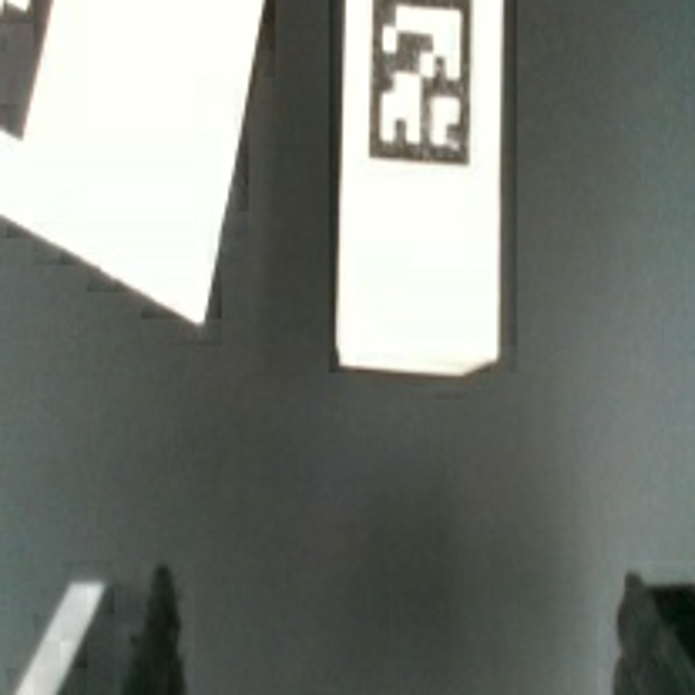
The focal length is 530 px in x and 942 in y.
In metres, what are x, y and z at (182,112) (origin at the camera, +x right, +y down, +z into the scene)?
(-0.042, -0.034, 0.138)

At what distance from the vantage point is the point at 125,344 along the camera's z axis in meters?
0.14

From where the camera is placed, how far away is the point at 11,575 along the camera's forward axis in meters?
0.13

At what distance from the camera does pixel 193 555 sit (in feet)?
0.43

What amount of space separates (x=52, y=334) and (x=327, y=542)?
0.247 feet

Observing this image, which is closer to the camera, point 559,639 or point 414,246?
point 414,246

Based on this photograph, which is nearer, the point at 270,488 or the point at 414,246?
the point at 414,246

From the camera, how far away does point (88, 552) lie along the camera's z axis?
0.436 feet

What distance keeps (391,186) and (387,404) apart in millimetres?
37

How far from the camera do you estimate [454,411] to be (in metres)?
0.13

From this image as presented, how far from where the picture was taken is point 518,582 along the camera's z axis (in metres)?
0.13

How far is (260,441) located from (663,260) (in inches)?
4.32

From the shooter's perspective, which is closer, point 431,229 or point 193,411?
point 431,229

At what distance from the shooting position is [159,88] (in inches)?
5.45

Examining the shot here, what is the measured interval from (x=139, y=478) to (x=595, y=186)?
12.6 cm

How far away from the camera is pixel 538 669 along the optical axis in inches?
5.09

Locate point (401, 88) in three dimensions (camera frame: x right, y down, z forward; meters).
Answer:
(0.011, -0.031, 0.112)

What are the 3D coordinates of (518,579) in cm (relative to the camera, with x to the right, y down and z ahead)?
(4.3, 3.2, 13.1)

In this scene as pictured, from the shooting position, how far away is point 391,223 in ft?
0.36

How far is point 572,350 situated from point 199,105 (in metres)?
0.10

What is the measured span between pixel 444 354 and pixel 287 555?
0.05 m
